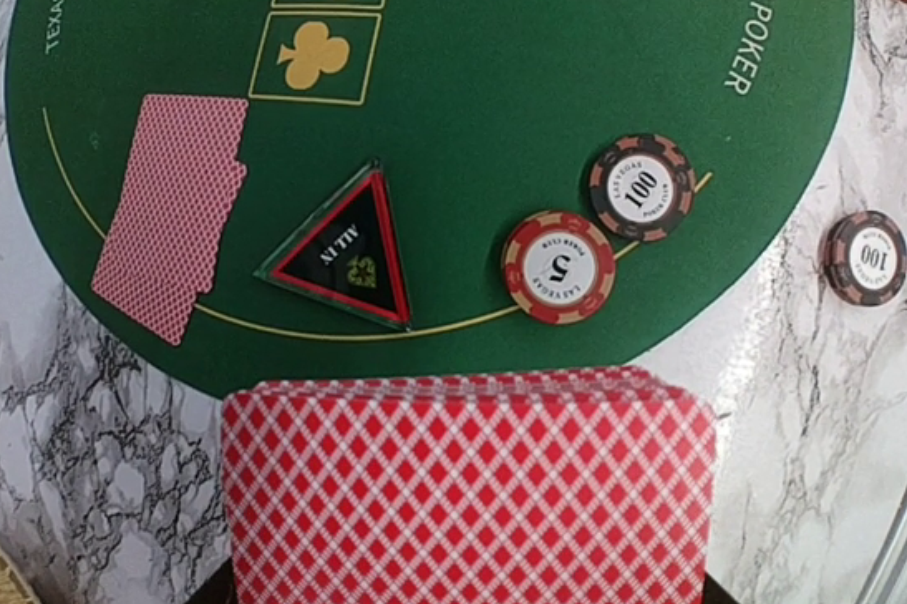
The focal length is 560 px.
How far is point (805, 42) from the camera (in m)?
0.200
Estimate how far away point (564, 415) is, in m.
0.061
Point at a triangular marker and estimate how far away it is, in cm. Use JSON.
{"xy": [337, 261], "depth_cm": 21.9}
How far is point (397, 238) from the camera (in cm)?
22.1
